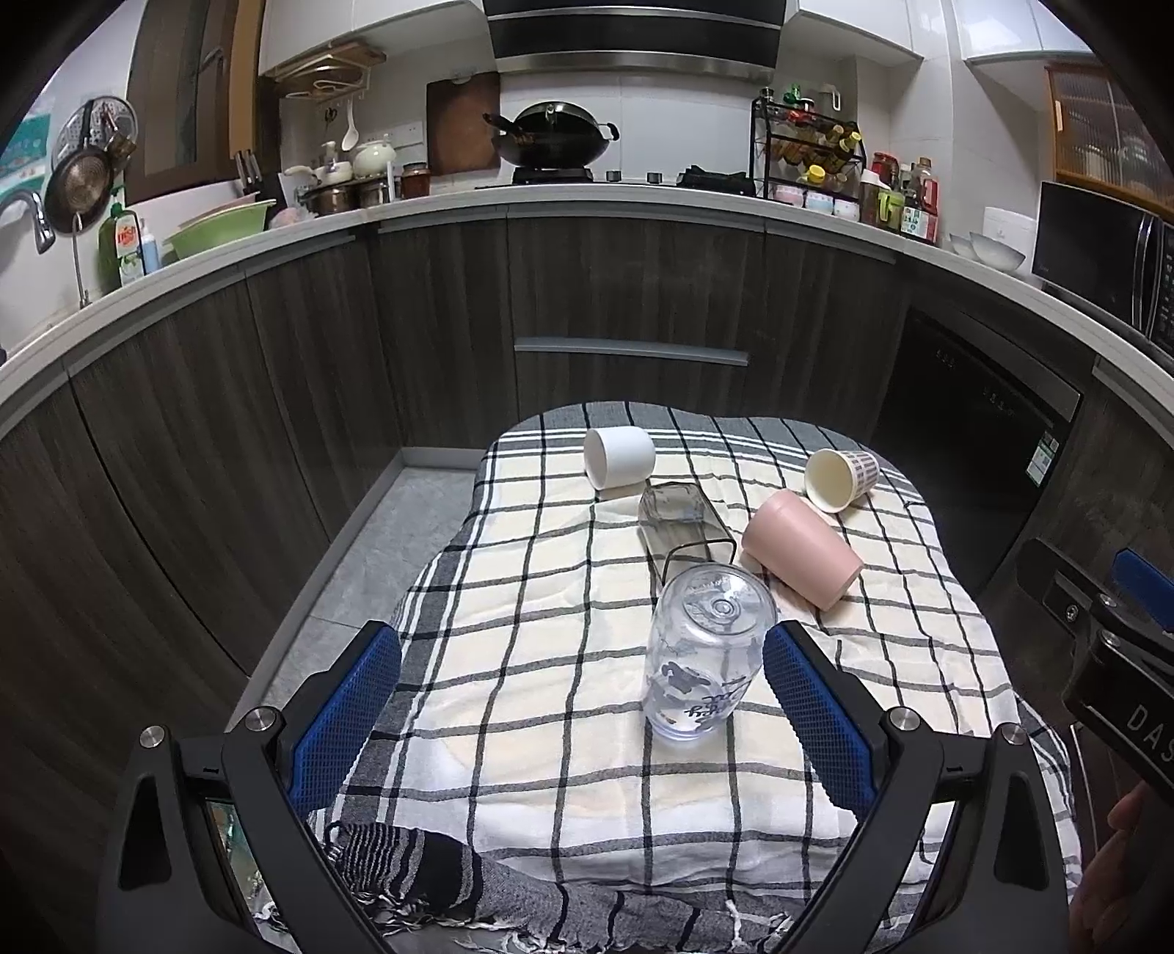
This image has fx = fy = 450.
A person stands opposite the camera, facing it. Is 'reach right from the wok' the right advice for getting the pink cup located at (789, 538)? No
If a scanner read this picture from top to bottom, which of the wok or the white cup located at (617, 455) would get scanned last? The white cup
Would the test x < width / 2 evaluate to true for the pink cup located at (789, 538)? No
